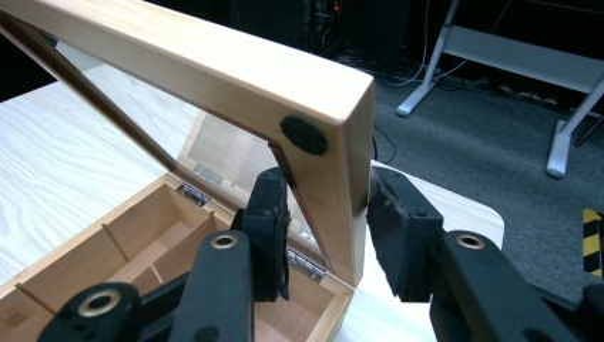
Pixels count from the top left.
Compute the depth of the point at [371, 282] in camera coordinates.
13.3 inches
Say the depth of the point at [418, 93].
70.7 inches
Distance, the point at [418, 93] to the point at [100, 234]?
71.4 inches
